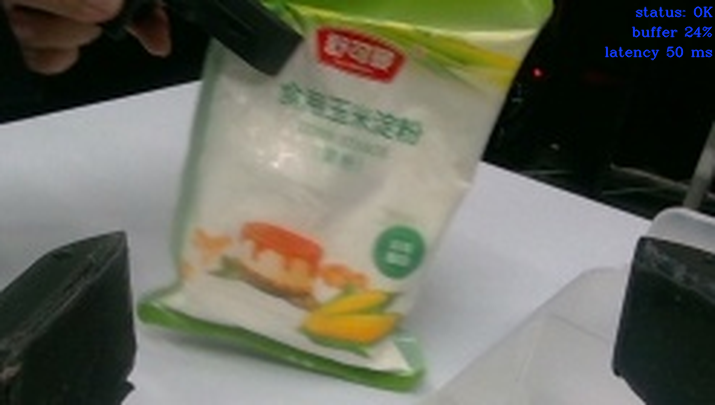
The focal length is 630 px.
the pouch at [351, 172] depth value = 0.291 meters
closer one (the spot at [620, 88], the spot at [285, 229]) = the spot at [285, 229]
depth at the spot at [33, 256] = 0.397 meters
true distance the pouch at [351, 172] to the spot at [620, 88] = 1.900 meters
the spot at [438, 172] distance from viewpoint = 0.294 meters
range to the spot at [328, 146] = 0.289 meters
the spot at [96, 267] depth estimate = 0.080 meters
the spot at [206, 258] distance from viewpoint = 0.300 meters
